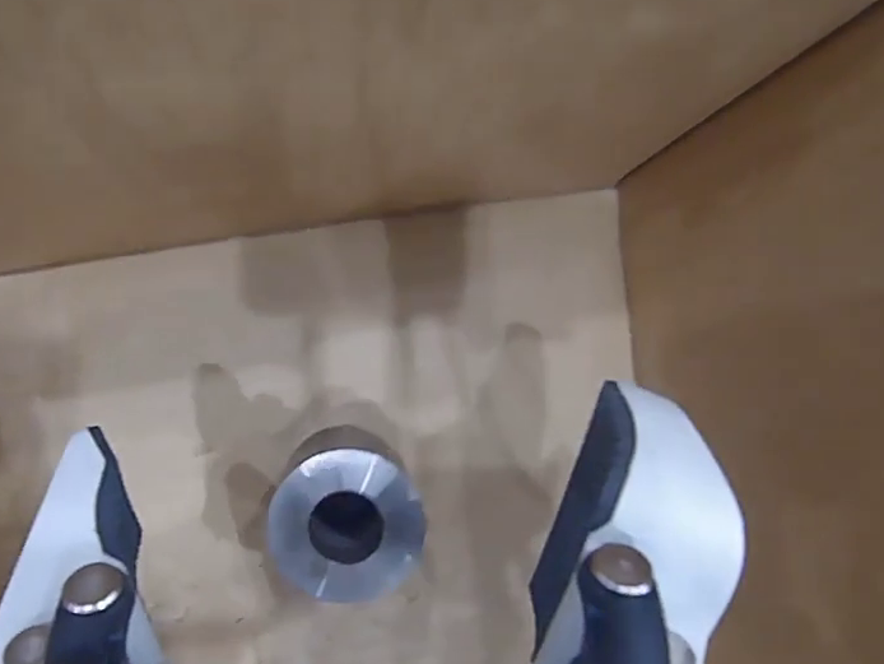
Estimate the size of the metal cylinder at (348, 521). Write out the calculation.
Real size ~ 4.1 cm
Edge pixels: (312, 595), (387, 444)
Size in the image = sqrt((387 - 312)**2 + (595 - 444)**2) = 169 px
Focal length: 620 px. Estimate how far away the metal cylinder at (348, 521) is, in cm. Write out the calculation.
Depth = focal length * real size / size in the image = 620 * 4.1 / 169 = 15.0 cm
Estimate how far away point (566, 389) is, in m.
0.20
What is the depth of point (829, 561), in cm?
12.6
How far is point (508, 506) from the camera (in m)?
0.21
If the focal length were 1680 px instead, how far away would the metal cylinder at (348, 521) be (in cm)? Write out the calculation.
Depth = focal length * real size / size in the image = 1680 * 4.1 / 169 = 40.8 cm
